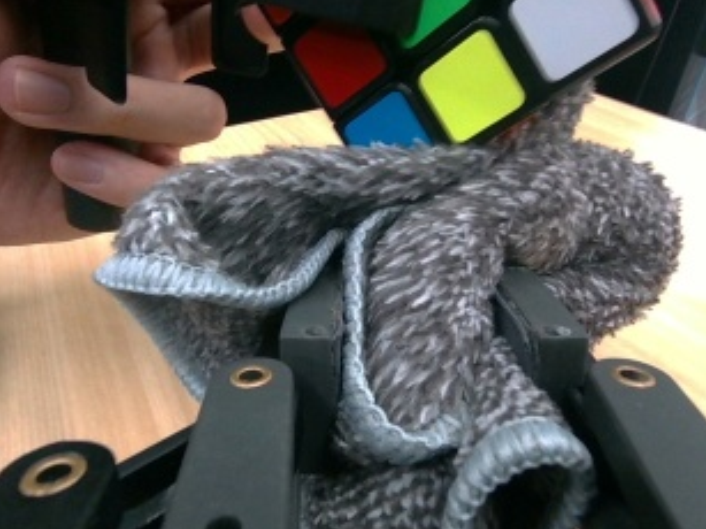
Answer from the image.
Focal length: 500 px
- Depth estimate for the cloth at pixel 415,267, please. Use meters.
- 0.08 meters
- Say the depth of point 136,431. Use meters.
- 0.20 meters
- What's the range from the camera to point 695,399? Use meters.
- 0.21 meters
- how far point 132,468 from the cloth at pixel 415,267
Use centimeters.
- 5 centimeters
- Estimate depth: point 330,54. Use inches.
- 4 inches
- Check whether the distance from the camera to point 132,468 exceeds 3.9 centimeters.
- yes
